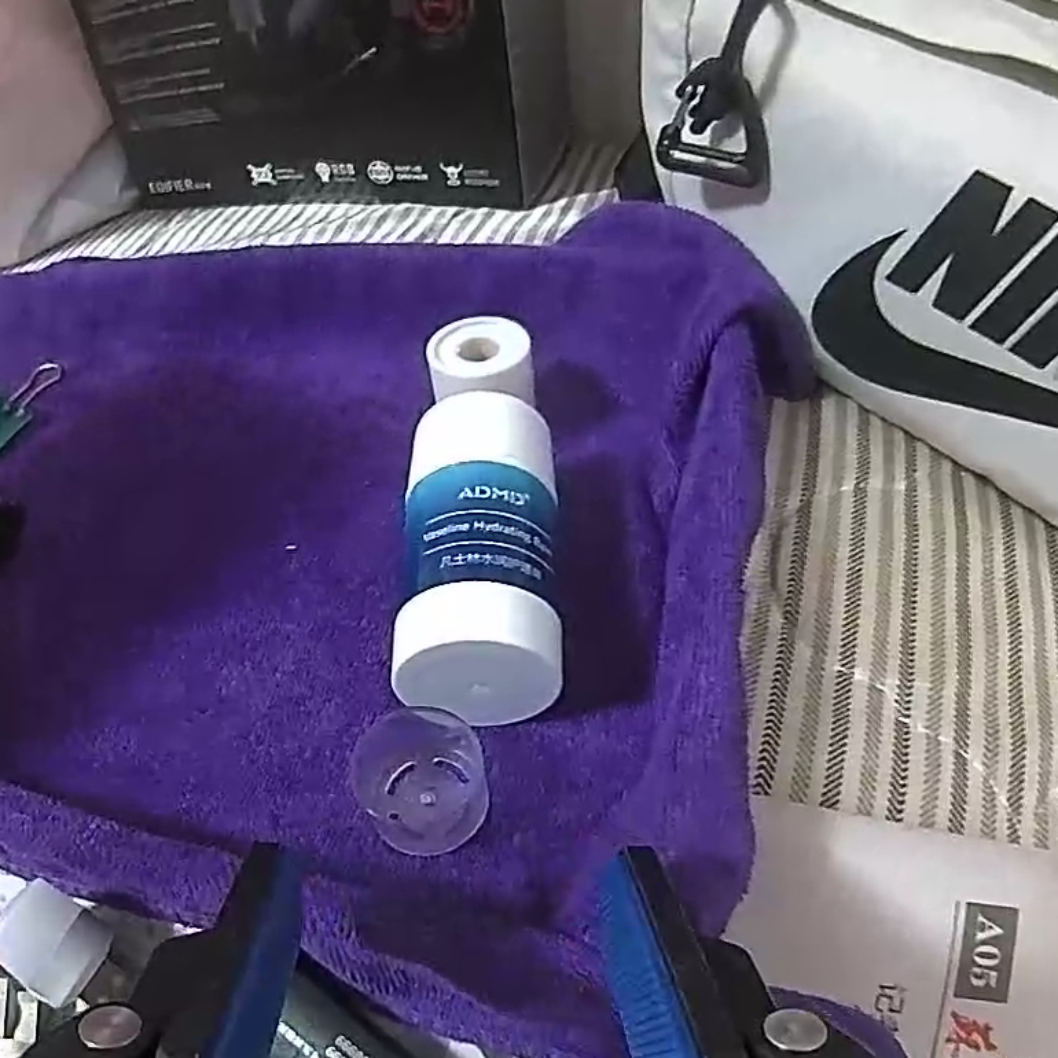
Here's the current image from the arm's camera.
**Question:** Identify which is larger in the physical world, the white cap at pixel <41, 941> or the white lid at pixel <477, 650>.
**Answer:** the white lid

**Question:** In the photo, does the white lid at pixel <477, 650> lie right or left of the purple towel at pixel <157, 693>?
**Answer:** right

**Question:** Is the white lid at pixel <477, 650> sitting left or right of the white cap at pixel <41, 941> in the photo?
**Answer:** right

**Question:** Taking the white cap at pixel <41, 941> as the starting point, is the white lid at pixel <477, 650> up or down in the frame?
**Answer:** up

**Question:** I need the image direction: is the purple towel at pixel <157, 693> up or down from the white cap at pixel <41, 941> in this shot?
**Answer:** up

